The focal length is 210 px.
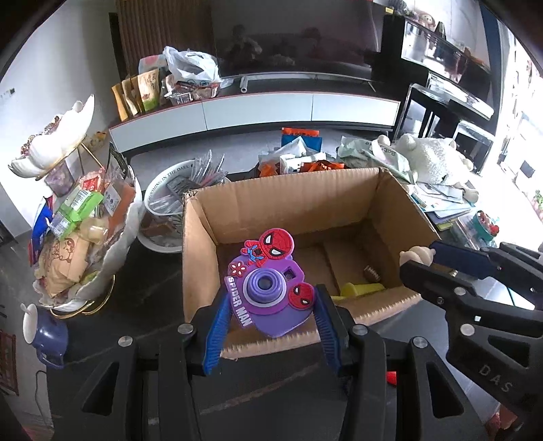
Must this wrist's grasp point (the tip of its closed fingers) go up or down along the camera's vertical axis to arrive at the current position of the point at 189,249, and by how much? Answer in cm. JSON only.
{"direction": "up", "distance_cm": 2.3}

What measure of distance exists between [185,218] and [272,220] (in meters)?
0.096

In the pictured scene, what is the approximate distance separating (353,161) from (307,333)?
0.311m

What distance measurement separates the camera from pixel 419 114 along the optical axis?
53.29 inches

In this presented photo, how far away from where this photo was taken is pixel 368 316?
0.405 ft

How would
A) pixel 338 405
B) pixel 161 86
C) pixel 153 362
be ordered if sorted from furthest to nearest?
1. pixel 161 86
2. pixel 338 405
3. pixel 153 362

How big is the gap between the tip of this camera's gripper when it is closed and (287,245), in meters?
0.030

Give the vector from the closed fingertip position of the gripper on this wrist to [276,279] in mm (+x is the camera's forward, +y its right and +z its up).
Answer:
(-18, 3, 11)

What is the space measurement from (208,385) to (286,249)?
0.727 feet

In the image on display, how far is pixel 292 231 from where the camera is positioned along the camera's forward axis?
244 millimetres

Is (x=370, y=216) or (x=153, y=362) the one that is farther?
(x=370, y=216)

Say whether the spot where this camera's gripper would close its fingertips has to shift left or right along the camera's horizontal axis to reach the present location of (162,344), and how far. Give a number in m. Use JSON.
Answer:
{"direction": "left", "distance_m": 0.042}

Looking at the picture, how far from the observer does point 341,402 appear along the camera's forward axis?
0.193 meters

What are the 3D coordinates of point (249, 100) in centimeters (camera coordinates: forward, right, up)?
(100.3, -12.6, 76.5)

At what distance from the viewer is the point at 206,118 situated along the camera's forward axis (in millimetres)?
1054

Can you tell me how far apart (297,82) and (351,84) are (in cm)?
43.6

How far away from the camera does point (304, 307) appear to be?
4.35 inches

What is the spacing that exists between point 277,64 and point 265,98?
0.364 metres

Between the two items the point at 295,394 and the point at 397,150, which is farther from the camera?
the point at 397,150

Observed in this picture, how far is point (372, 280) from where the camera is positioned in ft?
0.905

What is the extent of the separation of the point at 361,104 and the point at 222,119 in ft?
2.877

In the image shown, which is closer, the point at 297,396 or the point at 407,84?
the point at 297,396

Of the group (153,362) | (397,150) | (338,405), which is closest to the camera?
(153,362)

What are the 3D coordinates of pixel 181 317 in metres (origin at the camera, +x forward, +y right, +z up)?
(0.267, -0.132, -0.118)

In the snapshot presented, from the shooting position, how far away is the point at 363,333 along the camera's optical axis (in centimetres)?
7.4

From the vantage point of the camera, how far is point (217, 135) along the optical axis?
3.838 ft

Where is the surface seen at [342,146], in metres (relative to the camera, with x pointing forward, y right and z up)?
(0.362, 0.136, 0.172)
